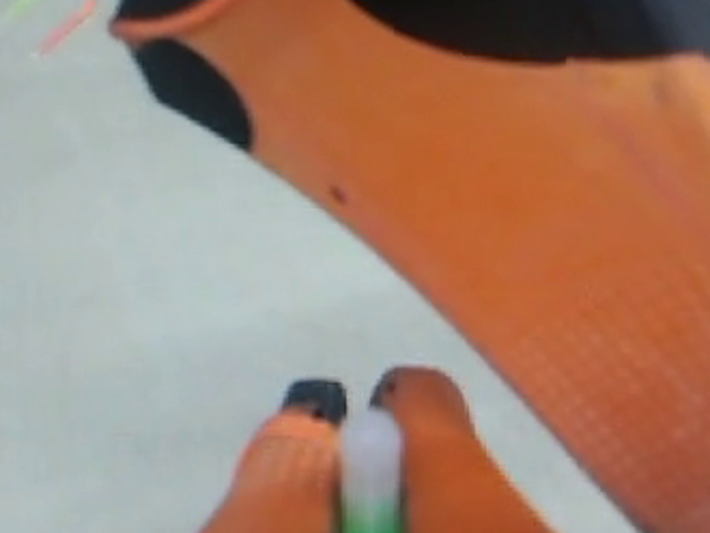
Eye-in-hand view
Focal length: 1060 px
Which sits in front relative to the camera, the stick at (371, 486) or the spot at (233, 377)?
stick at (371, 486)
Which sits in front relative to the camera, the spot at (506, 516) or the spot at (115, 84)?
spot at (506, 516)
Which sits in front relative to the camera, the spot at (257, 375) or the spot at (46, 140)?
spot at (257, 375)
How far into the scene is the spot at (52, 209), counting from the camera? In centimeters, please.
45.9
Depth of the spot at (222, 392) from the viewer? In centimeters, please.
40.1
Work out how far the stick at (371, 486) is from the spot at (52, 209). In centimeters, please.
38.9
